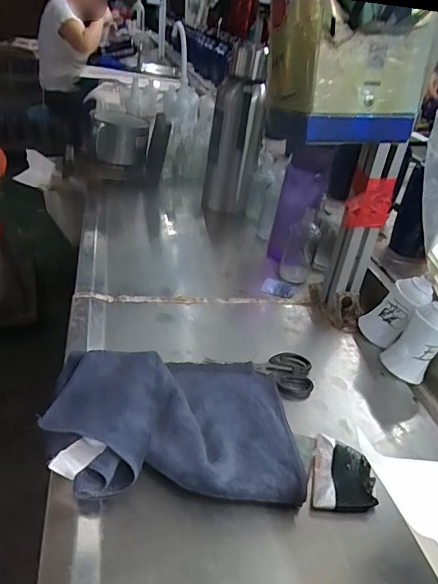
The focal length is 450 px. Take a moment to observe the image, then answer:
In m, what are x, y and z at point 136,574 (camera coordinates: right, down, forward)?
(-0.062, 0.212, 0.335)

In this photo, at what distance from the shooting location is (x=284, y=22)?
480 mm

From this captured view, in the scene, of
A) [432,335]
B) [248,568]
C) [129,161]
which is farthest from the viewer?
[129,161]

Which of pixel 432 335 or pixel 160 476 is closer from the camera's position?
pixel 160 476

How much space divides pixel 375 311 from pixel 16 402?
952 mm

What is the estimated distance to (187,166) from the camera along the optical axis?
3.671 ft

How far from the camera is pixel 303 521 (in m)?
0.40

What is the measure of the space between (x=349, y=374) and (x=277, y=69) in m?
0.39

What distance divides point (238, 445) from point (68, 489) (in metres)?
0.16

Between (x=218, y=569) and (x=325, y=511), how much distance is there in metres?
0.11

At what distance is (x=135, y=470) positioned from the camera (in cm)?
38.6

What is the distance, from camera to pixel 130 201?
872 millimetres

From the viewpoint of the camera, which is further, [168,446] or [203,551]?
[168,446]

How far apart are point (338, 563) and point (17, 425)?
3.200 ft

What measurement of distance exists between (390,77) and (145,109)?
1.31 m

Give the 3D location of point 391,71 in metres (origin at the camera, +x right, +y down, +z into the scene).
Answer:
(0.185, -0.237, 0.480)

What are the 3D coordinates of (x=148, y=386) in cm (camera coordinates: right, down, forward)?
(-6.8, 9.2, 43.5)

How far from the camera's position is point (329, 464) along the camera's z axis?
44.0 cm

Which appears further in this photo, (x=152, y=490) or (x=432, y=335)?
(x=432, y=335)

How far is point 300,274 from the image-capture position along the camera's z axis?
2.556 feet

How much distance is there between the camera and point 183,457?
404 mm

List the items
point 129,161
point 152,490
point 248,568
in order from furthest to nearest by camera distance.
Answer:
1. point 129,161
2. point 152,490
3. point 248,568

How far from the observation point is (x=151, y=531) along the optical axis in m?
0.36
